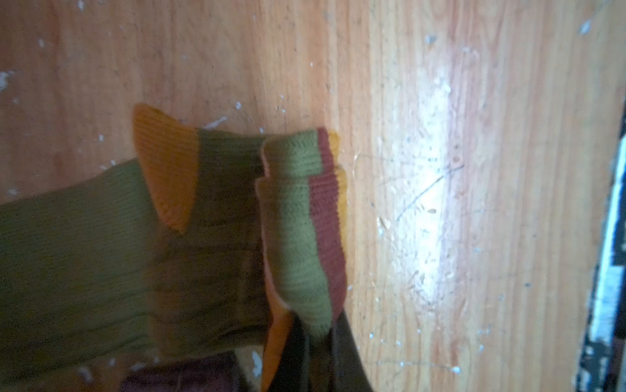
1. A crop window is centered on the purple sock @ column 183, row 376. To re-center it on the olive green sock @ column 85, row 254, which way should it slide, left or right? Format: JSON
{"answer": "left"}
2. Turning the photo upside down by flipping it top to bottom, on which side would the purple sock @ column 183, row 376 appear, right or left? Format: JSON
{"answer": "left"}
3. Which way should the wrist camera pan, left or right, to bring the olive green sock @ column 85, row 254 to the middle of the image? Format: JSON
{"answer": "left"}
